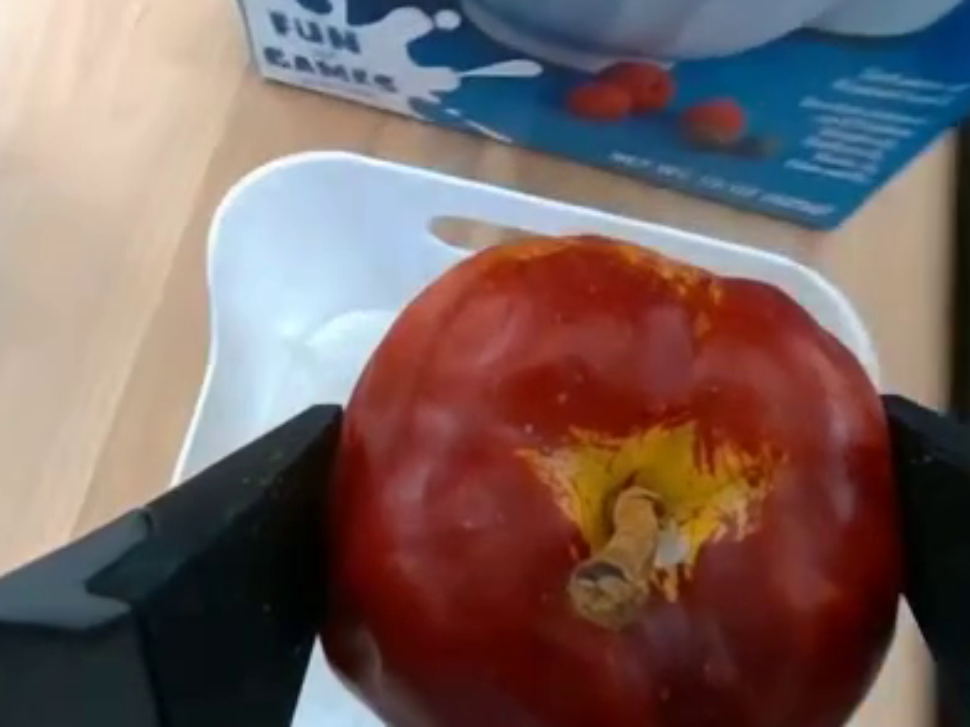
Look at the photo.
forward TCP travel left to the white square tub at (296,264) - 9.0 cm.
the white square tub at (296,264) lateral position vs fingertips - Left by 6.4 cm.
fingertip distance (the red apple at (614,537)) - 3.3 cm.
